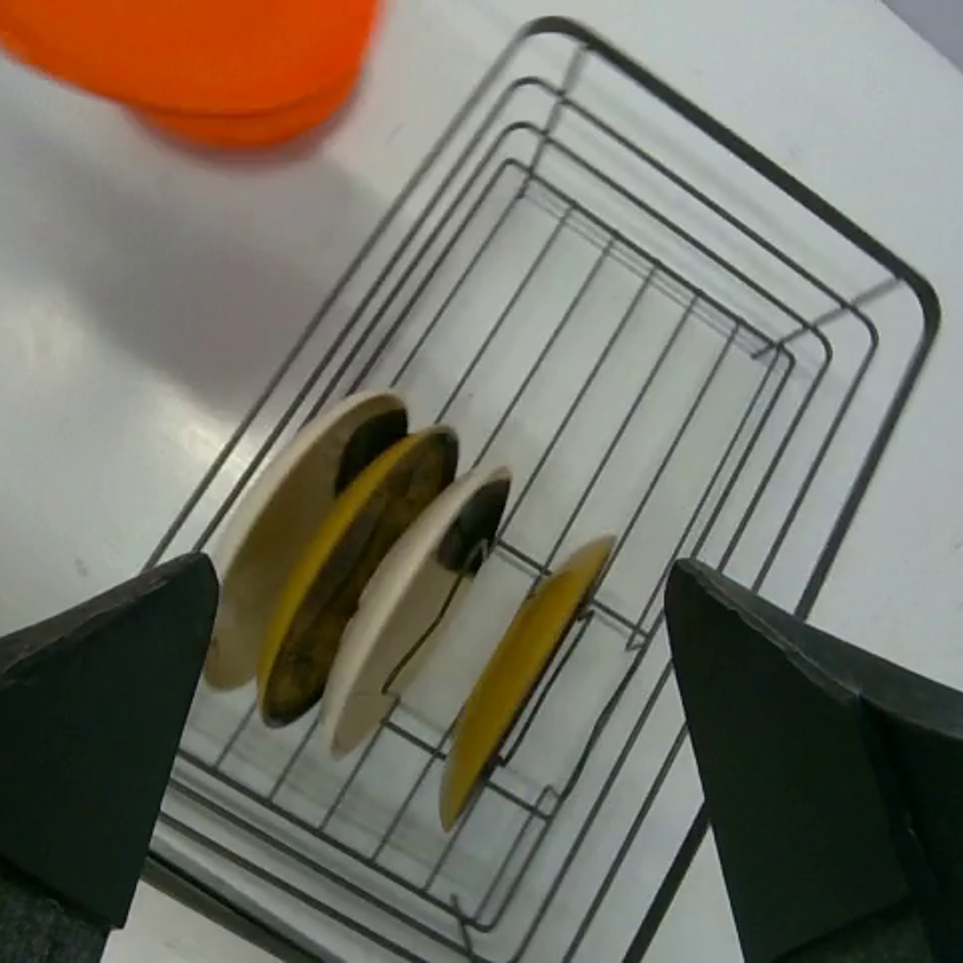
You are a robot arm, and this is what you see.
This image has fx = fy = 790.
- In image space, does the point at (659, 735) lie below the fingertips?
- Yes.
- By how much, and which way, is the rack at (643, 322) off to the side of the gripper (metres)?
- Right 0.110 m.
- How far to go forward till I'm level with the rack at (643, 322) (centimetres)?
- 29.8 cm.
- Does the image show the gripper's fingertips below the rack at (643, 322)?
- Yes.
